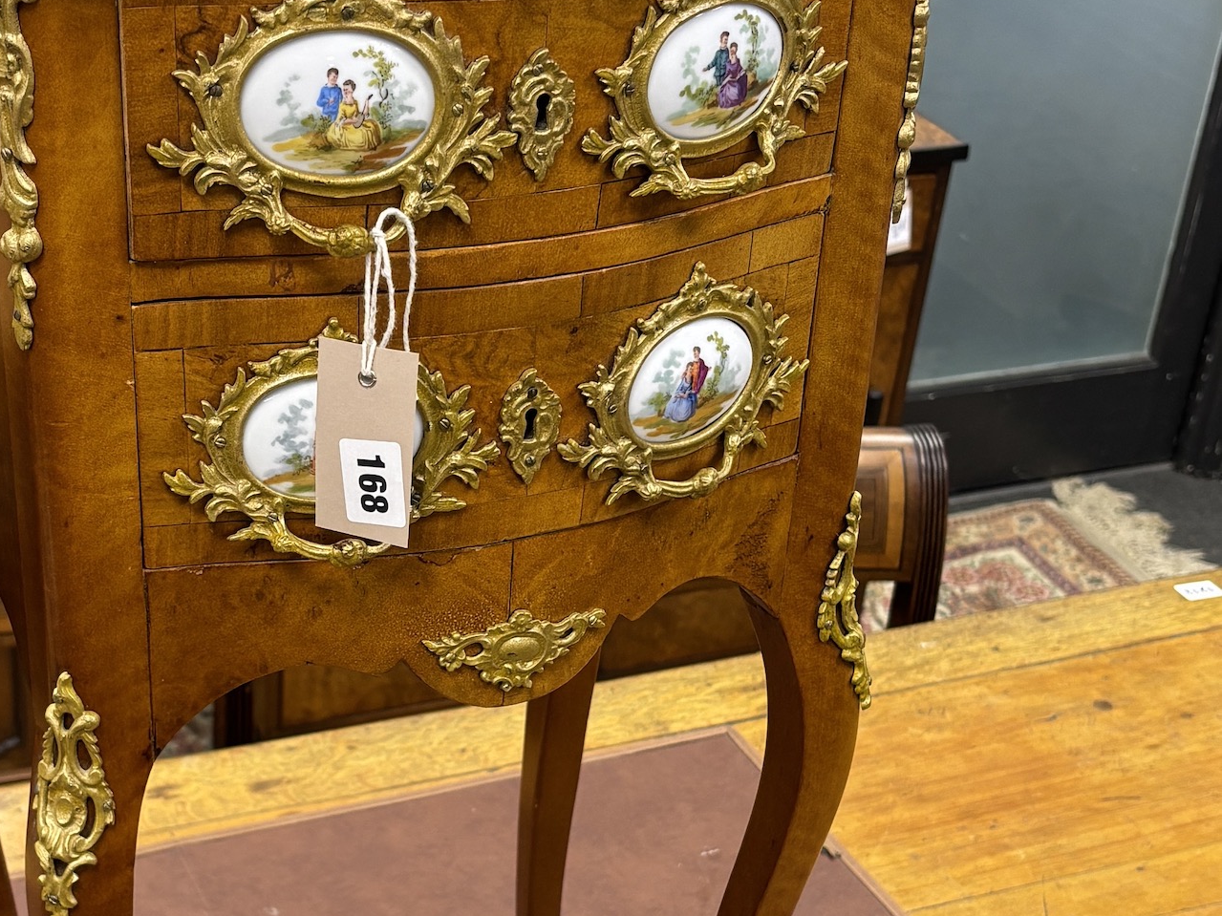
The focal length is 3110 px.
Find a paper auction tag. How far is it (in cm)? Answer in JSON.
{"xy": [365, 440], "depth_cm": 120.9}
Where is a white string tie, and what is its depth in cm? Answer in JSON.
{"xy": [374, 285], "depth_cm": 117.9}
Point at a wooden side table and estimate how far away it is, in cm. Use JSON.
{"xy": [225, 202], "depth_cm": 117.0}
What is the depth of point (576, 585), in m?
1.322
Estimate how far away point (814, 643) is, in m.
1.422
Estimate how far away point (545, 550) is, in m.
1.303
